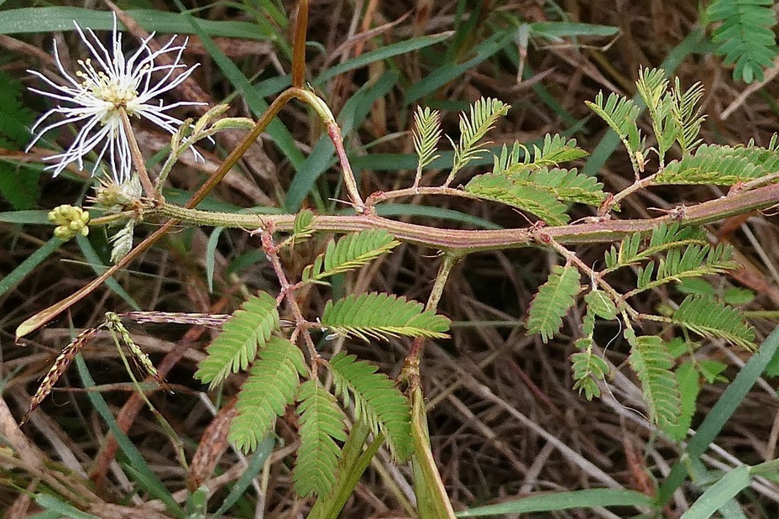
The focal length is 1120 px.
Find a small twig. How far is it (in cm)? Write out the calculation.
Location: (290, 297)
Edge pixels: (263, 228), (317, 375)
Size in pixels = √((317 - 263)² + (375 - 228)²) = 157 px
Physical size ≈ 2.4 cm
Depth = focal length · physical size / size in pixels = 1120 · 2.4 / 157 = 17.1 cm
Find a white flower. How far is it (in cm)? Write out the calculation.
Location: (112, 96)
Edge pixels: (25, 148), (186, 43)
Size in pixels = √((186 - 25)² + (148 - 43)²) = 192 px
Physical size ≈ 2.9 cm
Depth = focal length · physical size / size in pixels = 1120 · 2.9 / 192 = 16.9 cm
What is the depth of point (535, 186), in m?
0.187
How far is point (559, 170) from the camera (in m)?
0.193
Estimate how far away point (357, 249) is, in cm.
17.2
